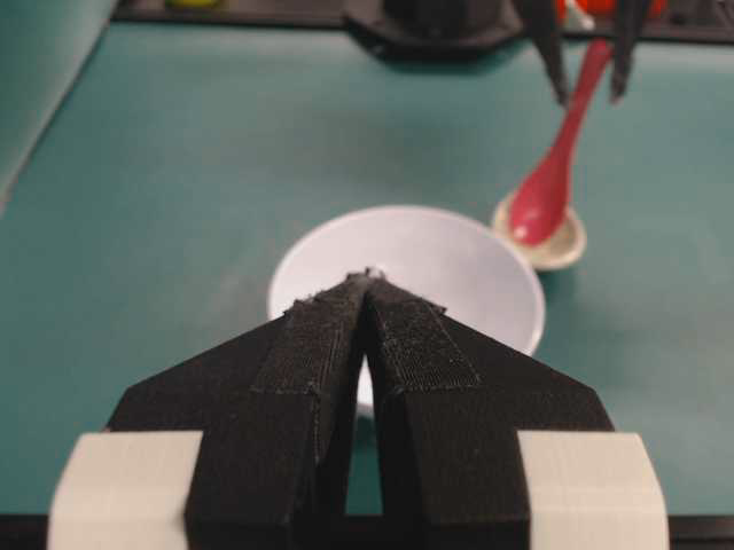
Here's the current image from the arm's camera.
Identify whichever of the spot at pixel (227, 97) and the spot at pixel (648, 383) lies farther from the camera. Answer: The spot at pixel (227, 97)
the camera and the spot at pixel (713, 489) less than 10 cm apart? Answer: No
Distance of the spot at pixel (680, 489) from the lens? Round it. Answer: Approx. 24 cm
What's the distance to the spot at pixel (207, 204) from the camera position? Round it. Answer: Approx. 36 cm
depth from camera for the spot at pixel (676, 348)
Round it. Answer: Approx. 29 cm
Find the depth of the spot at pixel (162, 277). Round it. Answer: Approx. 32 cm
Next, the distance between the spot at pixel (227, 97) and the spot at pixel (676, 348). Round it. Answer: Approx. 28 cm
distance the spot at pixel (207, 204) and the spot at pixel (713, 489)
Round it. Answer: Approx. 25 cm
